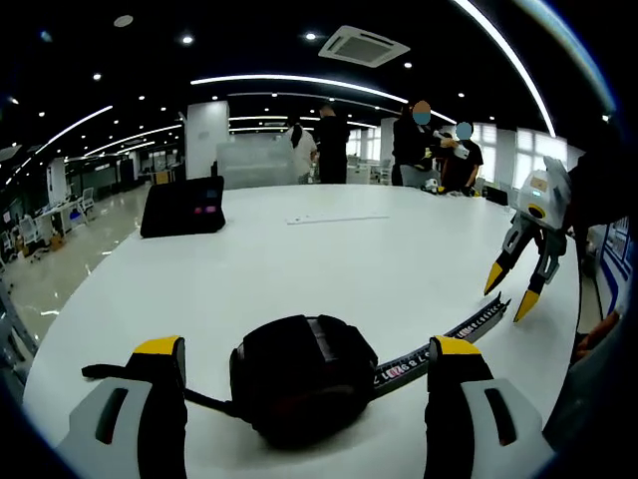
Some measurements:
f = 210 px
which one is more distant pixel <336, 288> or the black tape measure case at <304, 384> Probably pixel <336, 288>.
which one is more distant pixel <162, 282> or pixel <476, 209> Probably pixel <476, 209>.
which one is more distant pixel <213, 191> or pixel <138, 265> Probably pixel <213, 191>.
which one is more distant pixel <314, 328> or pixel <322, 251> Probably pixel <322, 251>.
